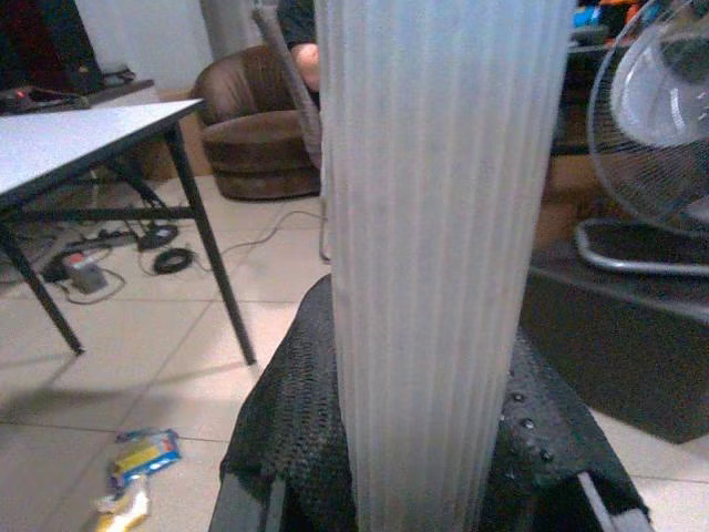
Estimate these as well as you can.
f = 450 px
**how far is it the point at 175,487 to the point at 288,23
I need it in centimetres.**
~122.5 centimetres

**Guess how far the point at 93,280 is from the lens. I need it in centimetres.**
~160.5 centimetres

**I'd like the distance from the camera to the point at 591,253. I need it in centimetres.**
~89.3 centimetres

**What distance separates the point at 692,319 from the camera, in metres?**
~0.754 metres

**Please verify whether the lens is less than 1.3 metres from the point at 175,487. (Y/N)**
Y

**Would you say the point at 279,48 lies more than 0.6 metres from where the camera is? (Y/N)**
Y

